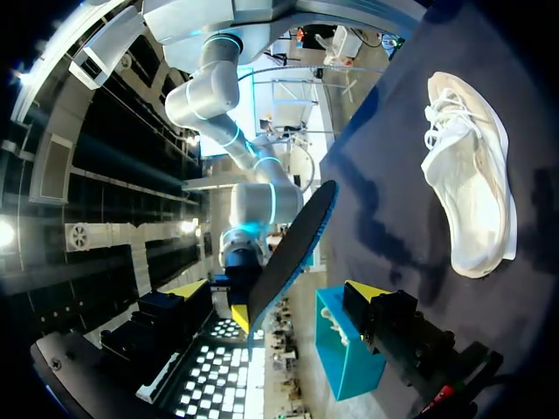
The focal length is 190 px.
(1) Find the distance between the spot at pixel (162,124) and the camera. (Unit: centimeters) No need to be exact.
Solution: 505 cm.
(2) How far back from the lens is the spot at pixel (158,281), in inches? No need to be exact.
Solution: 208 in.
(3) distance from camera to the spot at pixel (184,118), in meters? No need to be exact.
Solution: 0.37 m.
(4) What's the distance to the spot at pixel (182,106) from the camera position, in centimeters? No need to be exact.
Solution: 34 cm.
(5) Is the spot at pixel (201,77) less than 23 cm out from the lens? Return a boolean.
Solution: False
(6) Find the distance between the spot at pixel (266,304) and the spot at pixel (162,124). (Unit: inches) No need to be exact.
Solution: 282 in.
